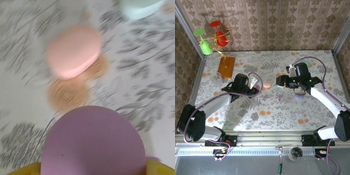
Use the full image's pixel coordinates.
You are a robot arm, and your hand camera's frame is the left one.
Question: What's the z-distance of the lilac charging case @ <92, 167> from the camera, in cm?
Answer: 7.7 cm

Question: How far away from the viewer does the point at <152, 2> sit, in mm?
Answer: 237 mm

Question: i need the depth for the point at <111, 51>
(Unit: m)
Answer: 0.242 m

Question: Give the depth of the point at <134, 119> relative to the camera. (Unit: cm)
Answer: 21.5 cm

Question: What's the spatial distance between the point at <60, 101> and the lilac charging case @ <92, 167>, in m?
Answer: 0.145 m

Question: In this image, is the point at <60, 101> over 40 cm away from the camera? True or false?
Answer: false

